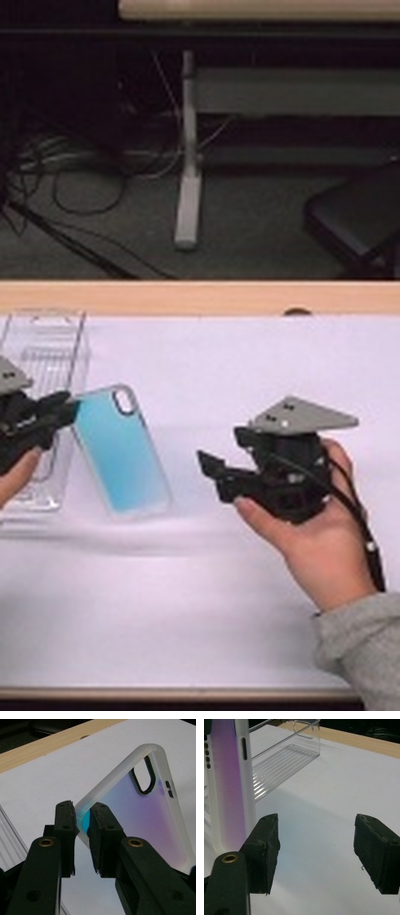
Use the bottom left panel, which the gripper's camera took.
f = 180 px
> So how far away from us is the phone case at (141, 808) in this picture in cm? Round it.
12 cm.
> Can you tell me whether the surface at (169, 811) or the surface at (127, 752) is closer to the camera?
The surface at (169, 811).
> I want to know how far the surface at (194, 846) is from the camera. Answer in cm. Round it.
28 cm.
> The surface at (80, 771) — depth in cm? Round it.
36 cm.
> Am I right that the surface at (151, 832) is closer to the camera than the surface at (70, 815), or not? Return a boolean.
False
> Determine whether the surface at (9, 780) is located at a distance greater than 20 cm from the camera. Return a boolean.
True
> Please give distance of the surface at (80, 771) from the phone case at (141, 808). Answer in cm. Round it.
26 cm.
